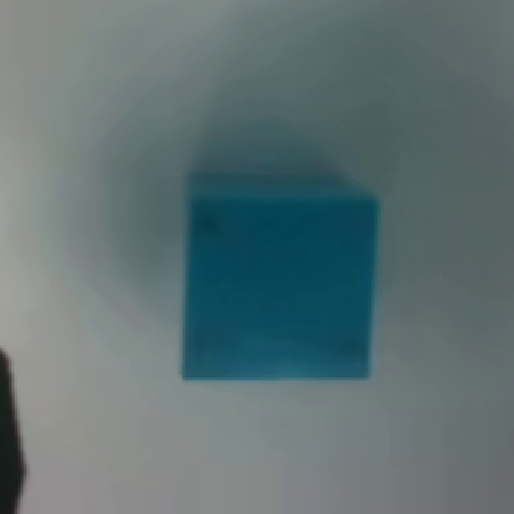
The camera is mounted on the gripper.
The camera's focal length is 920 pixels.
Question: how far to the blue cube from the fingertips
Answer in cm.
Answer: Around 6.8 cm

